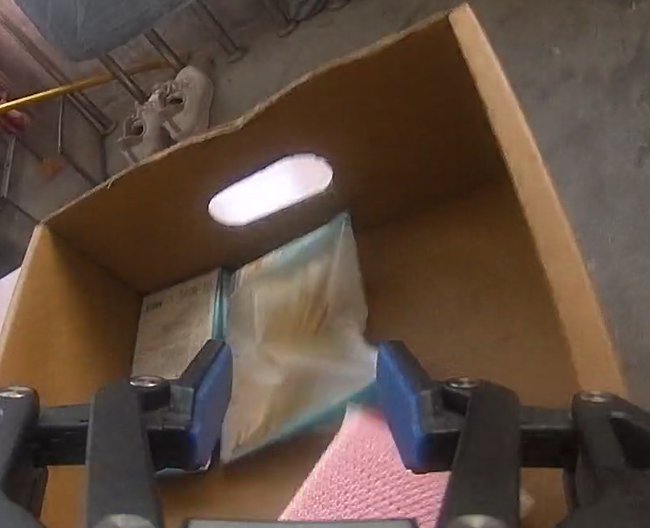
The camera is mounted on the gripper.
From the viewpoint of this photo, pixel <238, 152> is 32.0 cm away.
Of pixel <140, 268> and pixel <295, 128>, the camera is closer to pixel <295, 128>.
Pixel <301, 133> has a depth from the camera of 31.0 cm.
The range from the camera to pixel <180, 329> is 37.3 cm.
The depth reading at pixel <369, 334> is 32.9 cm.
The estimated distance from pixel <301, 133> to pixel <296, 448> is 16.7 cm.
